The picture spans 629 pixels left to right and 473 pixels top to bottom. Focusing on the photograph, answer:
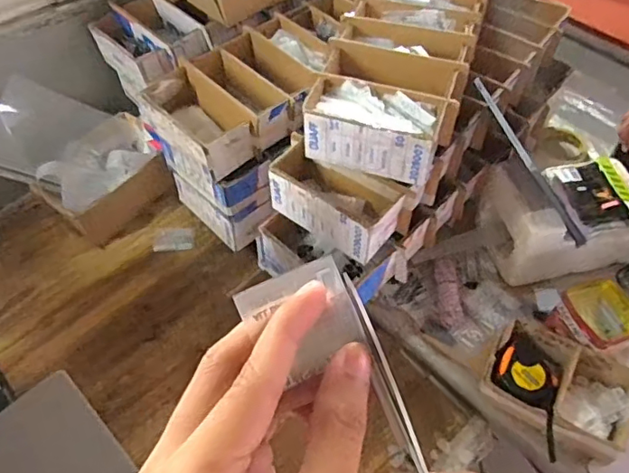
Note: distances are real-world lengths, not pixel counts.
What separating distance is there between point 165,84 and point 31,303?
1.308 feet

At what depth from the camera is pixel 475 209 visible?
2.900 ft

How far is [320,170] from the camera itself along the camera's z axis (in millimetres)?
707

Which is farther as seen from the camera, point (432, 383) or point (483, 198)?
point (483, 198)

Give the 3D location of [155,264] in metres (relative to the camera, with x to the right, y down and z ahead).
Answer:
(-0.259, 0.044, 0.919)

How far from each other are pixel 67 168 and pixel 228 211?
0.323m

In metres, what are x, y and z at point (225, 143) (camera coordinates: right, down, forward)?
(-0.116, -0.124, 0.720)

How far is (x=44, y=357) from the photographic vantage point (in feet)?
2.702

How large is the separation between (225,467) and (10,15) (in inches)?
34.96

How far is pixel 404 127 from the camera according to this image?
1.973 ft

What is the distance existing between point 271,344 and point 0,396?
0.630 m

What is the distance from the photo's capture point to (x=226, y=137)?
71.9 centimetres

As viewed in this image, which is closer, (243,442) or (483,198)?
(243,442)

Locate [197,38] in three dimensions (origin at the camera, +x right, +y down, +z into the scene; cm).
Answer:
(-18.5, -31.6, 85.8)

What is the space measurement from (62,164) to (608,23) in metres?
1.130

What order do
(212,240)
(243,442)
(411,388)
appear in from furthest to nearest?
(212,240)
(411,388)
(243,442)

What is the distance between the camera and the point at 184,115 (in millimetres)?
804

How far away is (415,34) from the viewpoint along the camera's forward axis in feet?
2.306

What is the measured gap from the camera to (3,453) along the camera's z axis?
23.32 inches

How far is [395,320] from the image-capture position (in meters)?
0.801

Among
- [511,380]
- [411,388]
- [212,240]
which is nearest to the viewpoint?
[511,380]

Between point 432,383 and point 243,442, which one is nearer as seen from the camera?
point 243,442

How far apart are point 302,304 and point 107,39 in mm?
803
